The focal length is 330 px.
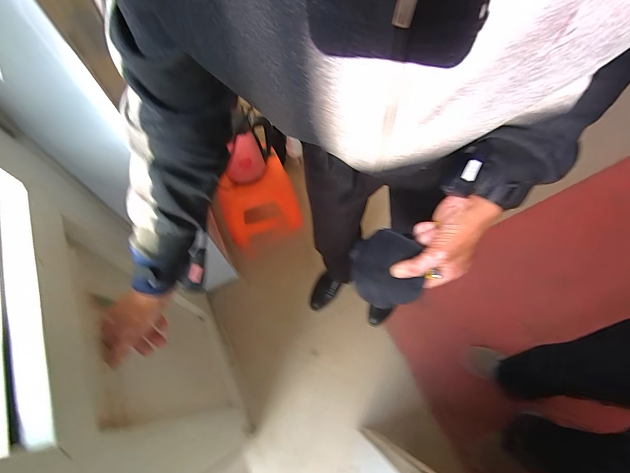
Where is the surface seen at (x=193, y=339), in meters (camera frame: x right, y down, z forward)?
(-0.431, 0.364, 1.153)

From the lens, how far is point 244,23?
0.232 m

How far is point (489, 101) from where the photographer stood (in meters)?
0.268

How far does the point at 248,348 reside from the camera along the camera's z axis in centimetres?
135.2

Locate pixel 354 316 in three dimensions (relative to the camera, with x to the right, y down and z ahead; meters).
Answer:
(0.160, 0.322, 1.319)

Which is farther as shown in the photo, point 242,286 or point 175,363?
point 242,286

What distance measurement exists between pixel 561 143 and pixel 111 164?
3.048ft

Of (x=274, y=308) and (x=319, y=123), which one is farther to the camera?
(x=274, y=308)

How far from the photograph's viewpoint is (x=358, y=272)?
483 millimetres

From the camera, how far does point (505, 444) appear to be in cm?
112.9

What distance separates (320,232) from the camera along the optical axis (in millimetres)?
980

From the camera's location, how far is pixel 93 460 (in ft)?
1.211

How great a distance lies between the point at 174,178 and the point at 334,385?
1059 millimetres

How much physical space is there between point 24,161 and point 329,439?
3.748ft

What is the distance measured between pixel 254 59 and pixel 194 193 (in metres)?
0.224

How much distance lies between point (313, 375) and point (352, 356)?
0.166 m

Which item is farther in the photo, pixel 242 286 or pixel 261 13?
pixel 242 286

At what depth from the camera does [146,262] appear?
1.535ft

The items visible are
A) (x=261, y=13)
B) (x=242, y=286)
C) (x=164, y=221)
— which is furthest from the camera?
(x=242, y=286)

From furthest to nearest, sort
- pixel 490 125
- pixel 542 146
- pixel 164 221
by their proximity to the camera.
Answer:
pixel 164 221 → pixel 542 146 → pixel 490 125

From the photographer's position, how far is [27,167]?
486 millimetres

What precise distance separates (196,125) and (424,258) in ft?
1.056

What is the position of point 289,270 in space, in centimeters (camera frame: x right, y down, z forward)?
(-12.1, 15.8, 154.0)
